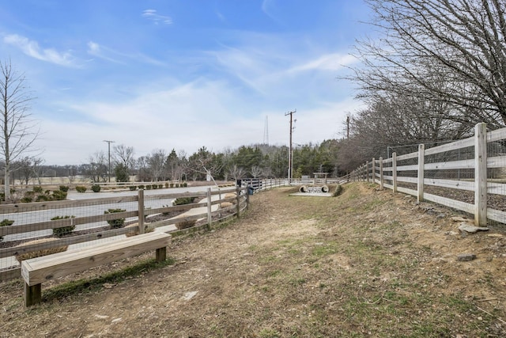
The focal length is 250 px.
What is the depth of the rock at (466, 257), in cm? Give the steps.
Opposite edges: (456, 257), (476, 257)
Real size: about 20.4 cm
Size in the image = 476 - 456 = 20 px
Distance = focal length * real size / size in the image = 250 * 20.4 / 20 = 255.0 cm
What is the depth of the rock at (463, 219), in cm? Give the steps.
Opposite edges: (451, 219), (473, 219)
Real size: about 30.6 cm
Size in the image = 473 - 451 = 22 px
Distance = focal length * real size / size in the image = 250 * 30.6 / 22 = 347.7 cm
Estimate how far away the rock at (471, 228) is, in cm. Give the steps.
Opposite edges: (458, 225), (487, 230)
Real size: about 36.9 cm
Size in the image = sqrt((487 - 458)^2 + (230 - 225)^2) = 29 px
Distance = focal length * real size / size in the image = 250 * 36.9 / 29 = 318.1 cm
